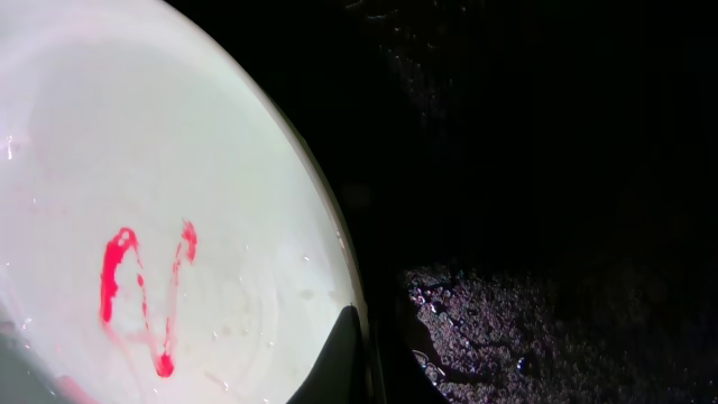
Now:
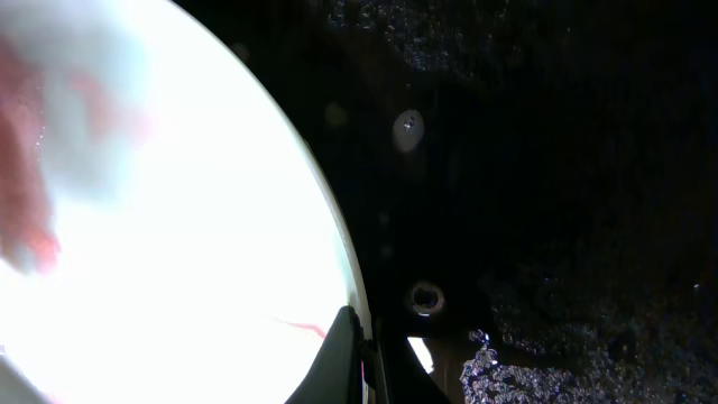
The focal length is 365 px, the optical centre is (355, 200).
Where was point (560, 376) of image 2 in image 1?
[484, 389]
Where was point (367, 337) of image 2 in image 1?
on the gripper
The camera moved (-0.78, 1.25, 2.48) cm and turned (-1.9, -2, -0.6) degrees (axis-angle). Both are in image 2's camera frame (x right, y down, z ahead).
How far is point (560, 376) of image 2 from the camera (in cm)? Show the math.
Match in image 1: (484, 389)
Lens distortion: small
Corrected for the turn = (484, 389) rotated by (1.9, 2, 0.6) degrees = (494, 378)
Parallax in x = 494 - 560 = -66 px
Pixels from centre = 494 - 355 = 139 px
Depth = (focal length * move right - pixels from centre * move ahead) / parallax = (365 * (-0.78) - 139 * 2.48) / (-66) = (-284.7 - 344.72) / (-66) = -629.42 / (-66) = 9.5 cm
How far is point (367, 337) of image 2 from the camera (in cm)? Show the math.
Match in image 1: it moves with the camera, so can't triangulate
Depth: about 7.9 cm
